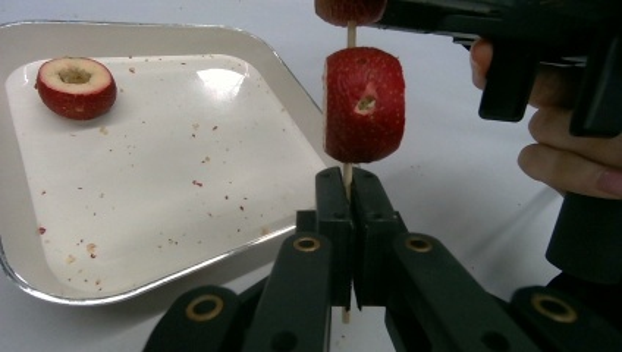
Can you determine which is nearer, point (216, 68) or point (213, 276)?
point (213, 276)

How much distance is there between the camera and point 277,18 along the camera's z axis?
0.949ft

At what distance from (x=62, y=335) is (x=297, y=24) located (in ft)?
0.922

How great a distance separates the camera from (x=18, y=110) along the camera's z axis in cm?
14.2

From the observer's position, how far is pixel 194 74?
0.648 feet

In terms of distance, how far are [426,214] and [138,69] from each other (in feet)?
0.635

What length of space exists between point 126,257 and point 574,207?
0.172m

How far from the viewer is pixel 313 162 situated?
18.9 cm

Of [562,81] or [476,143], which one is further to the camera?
[476,143]

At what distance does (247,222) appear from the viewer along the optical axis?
5.87 inches

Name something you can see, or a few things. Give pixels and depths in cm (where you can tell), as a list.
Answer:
- tray (44, 37): 16.0 cm
- thin wooden skewer (348, 175)

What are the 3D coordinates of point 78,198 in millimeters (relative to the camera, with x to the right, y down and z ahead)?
(-95, 9, 128)

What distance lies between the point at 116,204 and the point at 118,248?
2.0 centimetres

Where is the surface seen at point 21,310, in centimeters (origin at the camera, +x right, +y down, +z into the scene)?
(-9.5, 4.4, 10.4)

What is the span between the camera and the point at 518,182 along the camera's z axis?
26.4cm

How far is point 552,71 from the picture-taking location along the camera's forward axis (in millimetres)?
124

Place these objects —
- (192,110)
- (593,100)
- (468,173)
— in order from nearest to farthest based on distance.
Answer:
(593,100), (192,110), (468,173)

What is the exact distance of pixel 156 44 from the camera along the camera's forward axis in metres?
0.193
